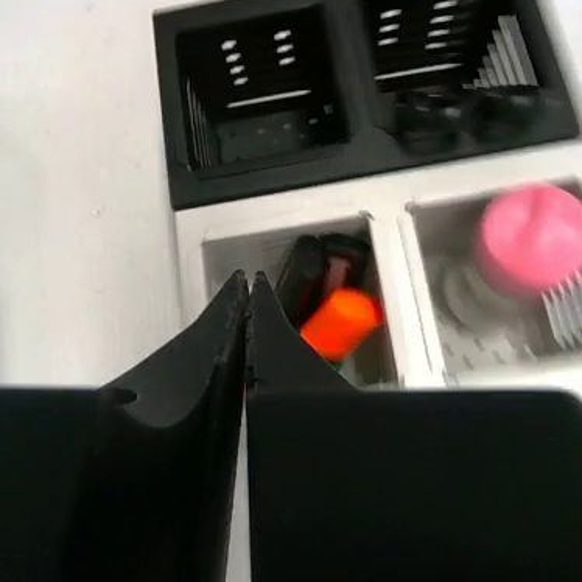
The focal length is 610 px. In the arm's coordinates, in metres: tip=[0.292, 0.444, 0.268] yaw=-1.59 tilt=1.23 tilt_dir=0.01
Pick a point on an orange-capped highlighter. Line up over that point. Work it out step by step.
Orange-capped highlighter: at (340, 315)
Going straight down, the gripper lands at: (302, 376)
Error right in the image ≈ 0.024 m
Error up in the image ≈ 0.015 m
Image right, in the arm's axes = (cos(yaw), sin(yaw)) = (cos(-1.59), sin(-1.59)) = (-0.019, -1.000)
Image up, in the arm's axes = (-sin(yaw), cos(yaw)) = (1.000, -0.019)
Move = error right × image right + error up × image up = 0.024 × (-0.019, -1.000) + 0.015 × (1.000, -0.019) = (0.015, -0.024) m
Goal = tip + move = (0.292, 0.444) + (0.015, -0.024) = (0.307, 0.420) m
Distance to move = √(0.015² + (-0.024)²) = 0.028 m
Already lined up (within 0.02 m)? 0.028 ≥ 0.02, so no
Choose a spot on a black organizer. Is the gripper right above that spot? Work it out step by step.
Black organizer: at (346, 69)
Going straight down, the gripper lands at: (302, 376)
Error right in the image ≈ 0.030 m
Error up in the image ≈ 0.129 m
Image right, in the arm's axes = (cos(yaw), sin(yaw)) = (cos(-1.59), sin(-1.59)) = (-0.019, -1.000)
Image up, in the arm's axes = (-sin(yaw), cos(yaw)) = (1.000, -0.019)
Move = error right × image right + error up × image up = 0.030 × (-0.019, -1.000) + 0.129 × (1.000, -0.019) = (0.128, -0.032) m
Goal = tip + move = (0.292, 0.444) + (0.128, -0.032) = (0.420, 0.412) m
Distance to move = √(0.128² + (-0.032)²) = 0.132 m
Lined up (within 0.02 m)? 0.132 ≥ 0.02, so no
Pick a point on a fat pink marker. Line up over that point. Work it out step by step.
Fat pink marker: at (531, 232)
Going straight down, the gripper lands at: (302, 376)
Error right in the image ≈ 0.096 m
Error up in the image ≈ 0.038 m
Image right, in the arm's axes = (cos(yaw), sin(yaw)) = (cos(-1.59), sin(-1.59)) = (-0.019, -1.000)
Image up, in the arm's axes = (-sin(yaw), cos(yaw)) = (1.000, -0.019)
Move = error right × image right + error up × image up = 0.096 × (-0.019, -1.000) + 0.038 × (1.000, -0.019) = (0.036, -0.097) m
Goal = tip + move = (0.292, 0.444) + (0.036, -0.097) = (0.328, 0.347) m
Distance to move = √(0.036² + (-0.097)²) = 0.103 m
Already lined up (within 0.02 m)? 0.103 ≥ 0.02, so no
